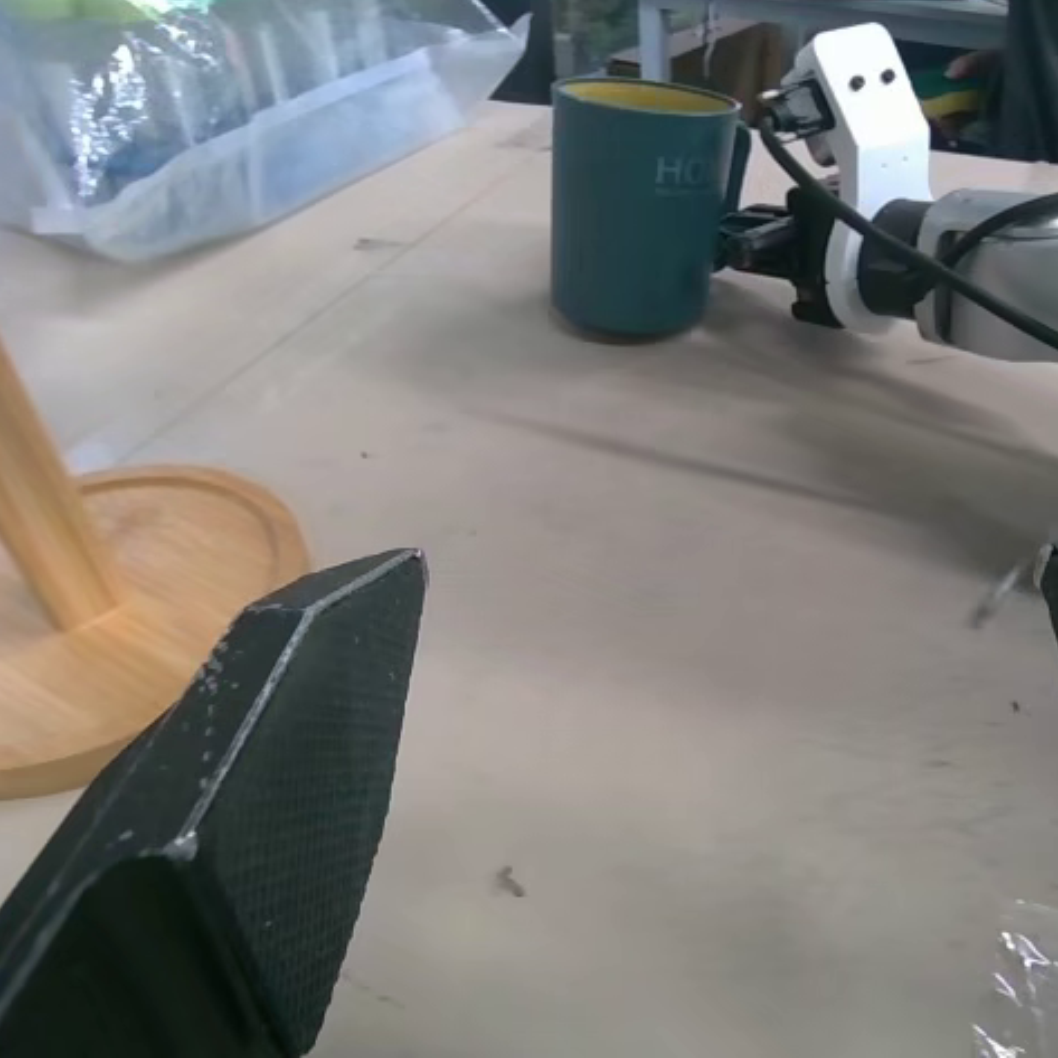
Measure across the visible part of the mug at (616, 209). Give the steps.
Real size ≈ 7.5 cm
Edges: (554, 209), (730, 211)
Apparent size = √((730 - 554)² + (211 - 209)²) = 176 px
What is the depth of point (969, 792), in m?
0.22
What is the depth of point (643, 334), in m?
0.40
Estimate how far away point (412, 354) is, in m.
0.39
